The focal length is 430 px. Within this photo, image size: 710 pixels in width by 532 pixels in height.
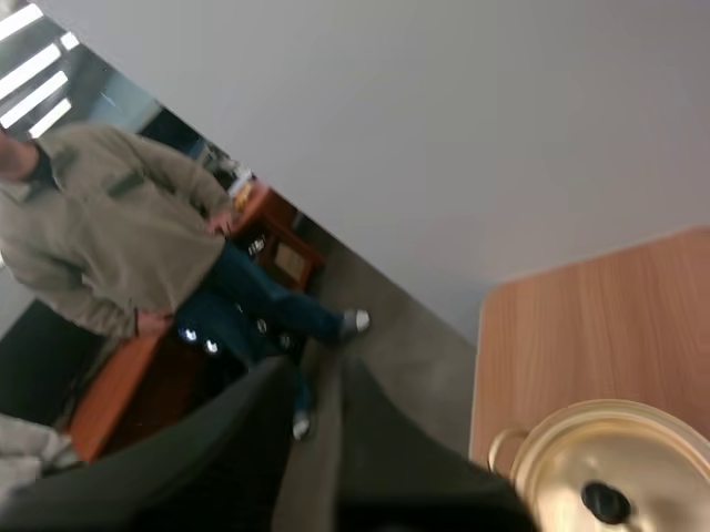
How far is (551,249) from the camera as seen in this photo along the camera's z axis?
1.854 feet

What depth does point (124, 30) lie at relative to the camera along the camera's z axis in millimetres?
439

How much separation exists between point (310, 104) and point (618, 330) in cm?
42.2

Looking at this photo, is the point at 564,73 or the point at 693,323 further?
the point at 693,323

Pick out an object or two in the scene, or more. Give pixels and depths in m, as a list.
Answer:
- pot (621, 466): 0.387 m
- person (111, 244): 1.146 m

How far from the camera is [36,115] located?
3.327 meters

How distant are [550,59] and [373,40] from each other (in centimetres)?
15.8

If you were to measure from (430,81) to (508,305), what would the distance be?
33.7 centimetres

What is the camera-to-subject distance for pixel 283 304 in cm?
175.4

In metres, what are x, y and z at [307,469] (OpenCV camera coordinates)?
(-0.239, 0.890, 1.866)

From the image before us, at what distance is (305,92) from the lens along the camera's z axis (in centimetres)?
45.2

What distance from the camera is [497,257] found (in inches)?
23.64

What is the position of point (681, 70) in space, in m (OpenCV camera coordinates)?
(0.267, -0.164, 0.359)

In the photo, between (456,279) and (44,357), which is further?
(44,357)

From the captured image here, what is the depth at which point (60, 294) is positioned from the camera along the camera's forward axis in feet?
3.701

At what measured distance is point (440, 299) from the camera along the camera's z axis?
2.334ft

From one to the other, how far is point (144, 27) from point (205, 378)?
183.4 cm

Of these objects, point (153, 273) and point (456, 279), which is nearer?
point (456, 279)
